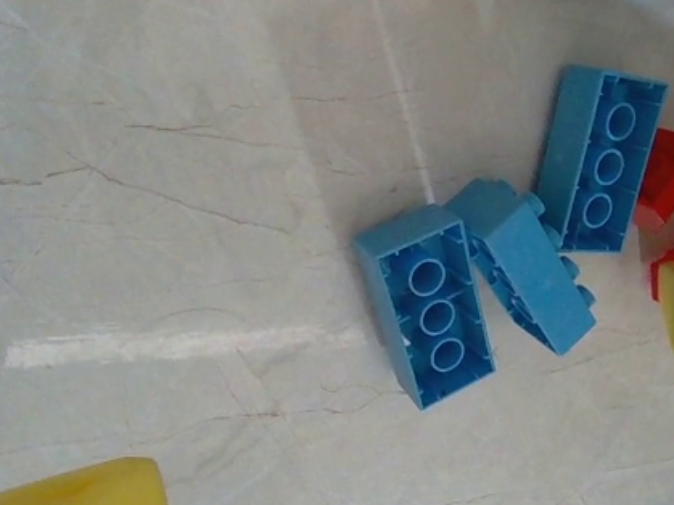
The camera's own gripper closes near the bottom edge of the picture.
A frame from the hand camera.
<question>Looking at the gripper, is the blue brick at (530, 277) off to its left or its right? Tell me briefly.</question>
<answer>The blue brick at (530, 277)? right.</answer>
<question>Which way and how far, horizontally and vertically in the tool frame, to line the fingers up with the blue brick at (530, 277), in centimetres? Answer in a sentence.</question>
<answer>Move 3.7 centimetres right and 2.8 centimetres down.</answer>
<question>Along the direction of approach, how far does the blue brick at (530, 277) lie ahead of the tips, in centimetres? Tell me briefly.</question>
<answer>11.8 centimetres or so.</answer>
